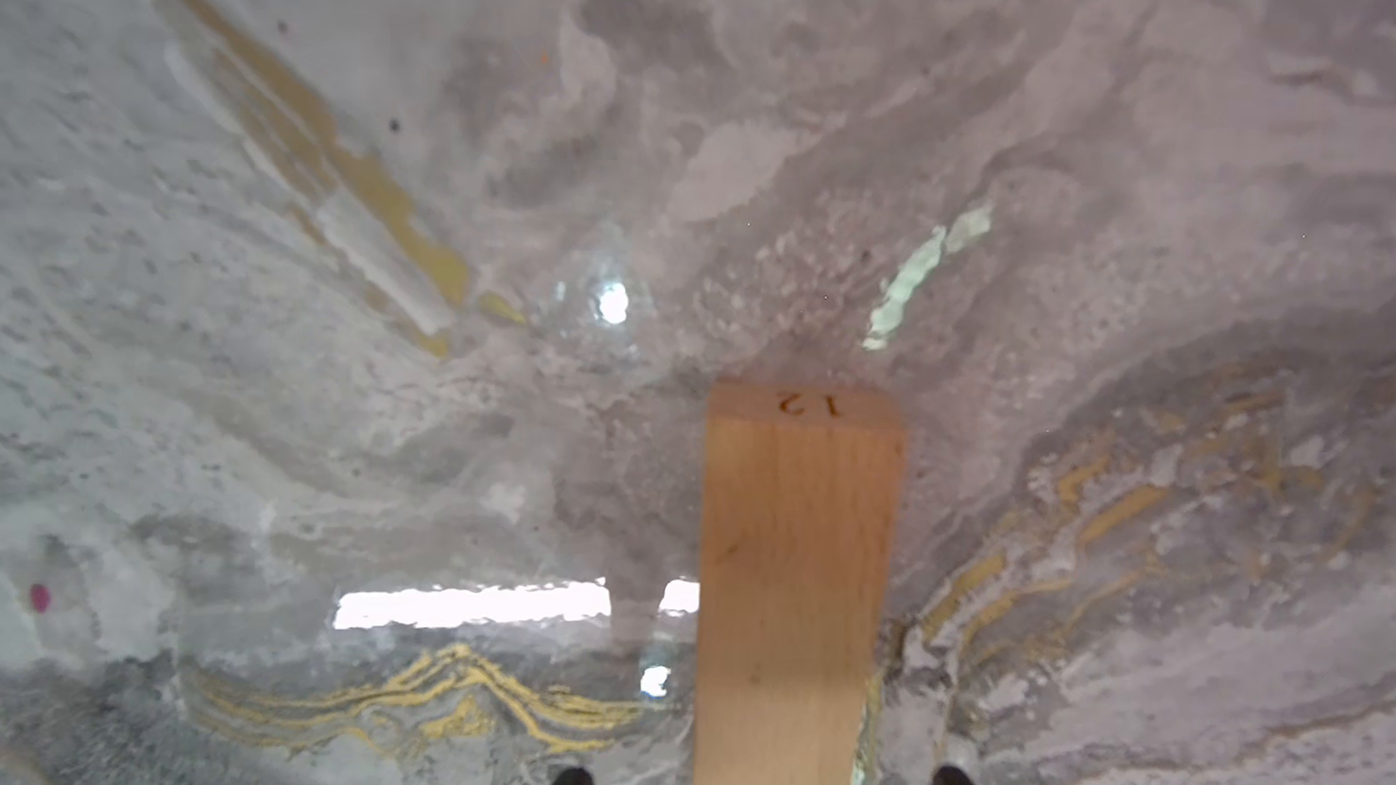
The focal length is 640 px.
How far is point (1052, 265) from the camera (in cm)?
8.3
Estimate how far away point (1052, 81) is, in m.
0.075
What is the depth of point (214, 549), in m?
0.098
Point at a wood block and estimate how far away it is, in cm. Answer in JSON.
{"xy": [800, 448], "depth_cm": 7.7}
